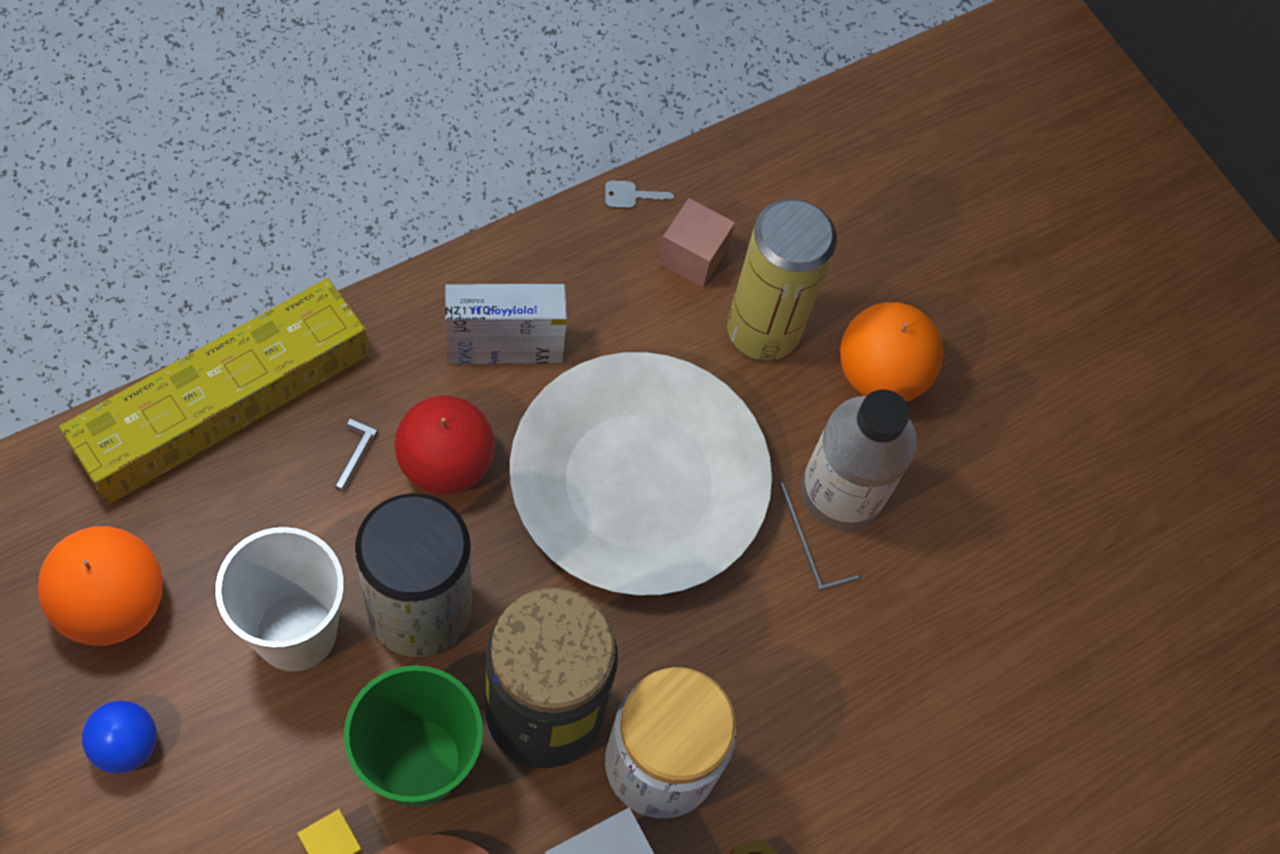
### So how far away from us is the plate near (640, 473) in this picture?
approx. 1.093 meters

### does the bottle near (859, 460) sit closer to the lens than the point at (886, 76) does
Answer yes or no.
yes

### What's the camera depth reading for the hex key near (357, 453)?
approx. 1.078 meters

### How far are the plate near (640, 473) and the hex key near (357, 453) from each other?
approx. 0.188 meters

